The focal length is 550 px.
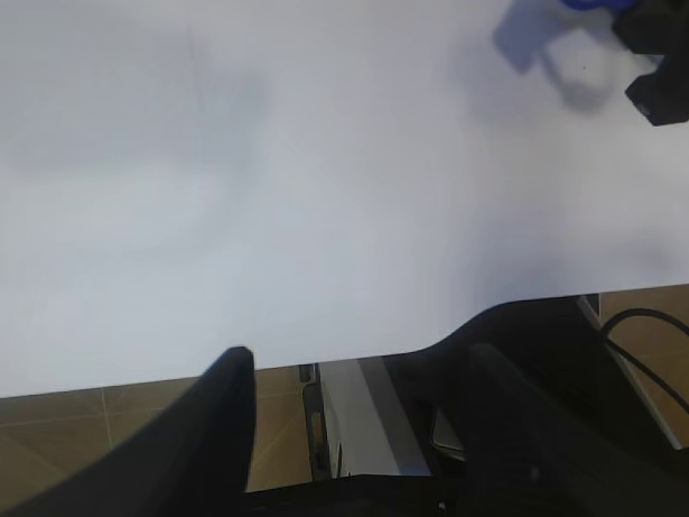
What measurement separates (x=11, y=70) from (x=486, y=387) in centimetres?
27.6

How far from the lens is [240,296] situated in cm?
30.9

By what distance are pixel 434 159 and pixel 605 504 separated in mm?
251

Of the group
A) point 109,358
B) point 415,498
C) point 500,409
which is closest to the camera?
point 500,409

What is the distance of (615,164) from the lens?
12.36 inches

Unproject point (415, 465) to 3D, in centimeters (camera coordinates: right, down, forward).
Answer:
(8.4, 24.5, 66.5)

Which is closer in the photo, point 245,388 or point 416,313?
point 245,388

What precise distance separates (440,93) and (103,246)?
19.7cm

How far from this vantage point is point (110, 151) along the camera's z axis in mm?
283

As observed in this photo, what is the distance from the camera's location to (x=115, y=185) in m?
0.288

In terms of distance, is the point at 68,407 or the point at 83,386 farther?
the point at 68,407

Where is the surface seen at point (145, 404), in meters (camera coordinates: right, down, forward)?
(-0.356, 0.260, 1.006)

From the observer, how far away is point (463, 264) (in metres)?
0.319

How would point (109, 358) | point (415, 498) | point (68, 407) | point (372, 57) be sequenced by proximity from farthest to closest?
1. point (68, 407)
2. point (415, 498)
3. point (109, 358)
4. point (372, 57)

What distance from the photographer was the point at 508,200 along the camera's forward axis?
0.313 m

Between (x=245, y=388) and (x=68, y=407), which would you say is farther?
(x=68, y=407)

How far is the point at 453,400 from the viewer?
692 mm

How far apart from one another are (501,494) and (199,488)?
51 millimetres

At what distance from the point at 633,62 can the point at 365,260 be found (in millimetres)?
183

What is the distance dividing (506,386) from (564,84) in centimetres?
25.0

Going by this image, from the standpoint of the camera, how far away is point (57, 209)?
0.287m

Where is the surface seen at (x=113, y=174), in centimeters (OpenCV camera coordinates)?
(-11.9, -4.4, 28.6)

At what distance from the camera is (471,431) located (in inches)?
4.46
